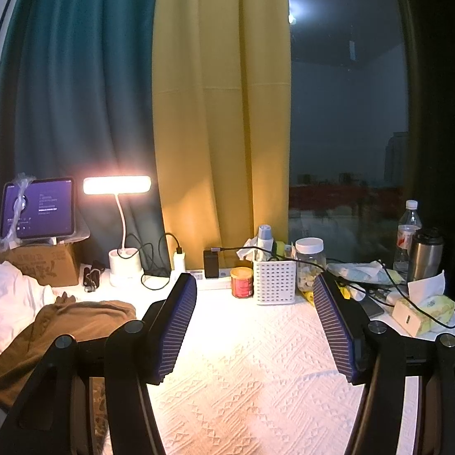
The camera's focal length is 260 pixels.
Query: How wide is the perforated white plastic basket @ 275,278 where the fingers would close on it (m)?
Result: 0.095
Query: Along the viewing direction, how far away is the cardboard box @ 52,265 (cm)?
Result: 50.6
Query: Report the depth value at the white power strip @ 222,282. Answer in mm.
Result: 637
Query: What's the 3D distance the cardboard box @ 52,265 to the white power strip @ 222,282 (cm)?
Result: 47.3
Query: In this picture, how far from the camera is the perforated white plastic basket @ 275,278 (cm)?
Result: 55.5
